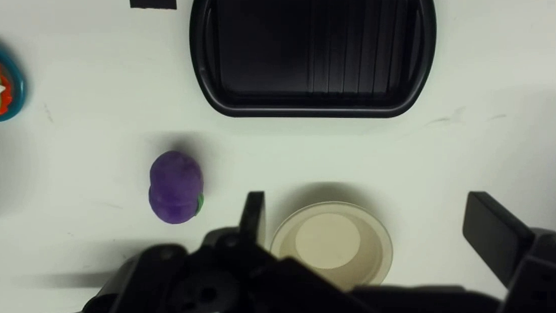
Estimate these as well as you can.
Which one's further back, the surface at (318,4) or the surface at (63,253)? surface at (63,253)
Give the depth of the bowl at (328,241) relative to the camera. Use inches. Leave out the unit. 19.7
Compare the surface at (429,189) with the surface at (263,37): which one is closer to the camera? surface at (263,37)
How far is the surface at (103,279) from where the picture was taken, in inches? Leave out the unit. 21.2
From the camera, how far is the surface at (520,23), in inches? Leave out the unit. 15.8
What's the camera depth reading for the surface at (106,134), in inches? Leave out the unit. 18.1
